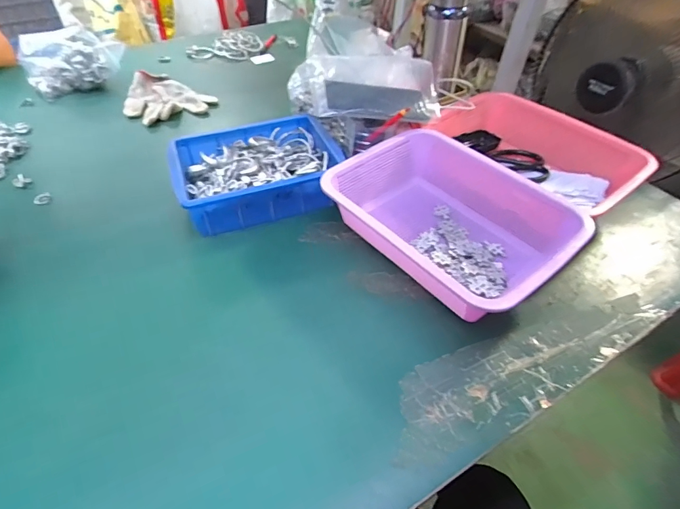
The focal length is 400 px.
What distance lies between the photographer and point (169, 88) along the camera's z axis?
0.850 meters

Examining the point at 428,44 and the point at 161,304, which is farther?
the point at 428,44

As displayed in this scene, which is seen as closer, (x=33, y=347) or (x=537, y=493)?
(x=33, y=347)

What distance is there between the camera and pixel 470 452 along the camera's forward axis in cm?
38.6

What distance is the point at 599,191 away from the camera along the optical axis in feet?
1.981

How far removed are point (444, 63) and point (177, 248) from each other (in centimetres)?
57.3

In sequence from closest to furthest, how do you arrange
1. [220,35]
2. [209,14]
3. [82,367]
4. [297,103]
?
[82,367] → [297,103] → [220,35] → [209,14]

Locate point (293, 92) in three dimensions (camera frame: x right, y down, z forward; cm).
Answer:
(-8.0, -28.1, 68.8)

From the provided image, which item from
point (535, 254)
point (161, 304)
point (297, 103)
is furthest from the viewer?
point (297, 103)

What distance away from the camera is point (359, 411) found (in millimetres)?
414

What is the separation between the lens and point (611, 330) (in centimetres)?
48.5

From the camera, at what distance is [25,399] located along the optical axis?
1.304 ft

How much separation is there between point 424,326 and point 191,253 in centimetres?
32.7

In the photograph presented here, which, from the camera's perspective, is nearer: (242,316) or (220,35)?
(242,316)

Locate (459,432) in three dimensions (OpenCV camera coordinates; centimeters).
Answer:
(11.9, 17.7, 39.3)

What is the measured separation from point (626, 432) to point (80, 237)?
1.435 m

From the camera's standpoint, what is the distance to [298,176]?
1.864 feet

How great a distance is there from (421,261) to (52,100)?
87.3cm

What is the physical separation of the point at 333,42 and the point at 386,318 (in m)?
0.510

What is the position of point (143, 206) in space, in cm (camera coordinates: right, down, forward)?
(-31.5, -7.6, 63.4)

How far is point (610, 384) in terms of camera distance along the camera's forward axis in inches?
45.65

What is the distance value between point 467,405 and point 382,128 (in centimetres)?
41.3

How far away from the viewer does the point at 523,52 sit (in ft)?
2.129
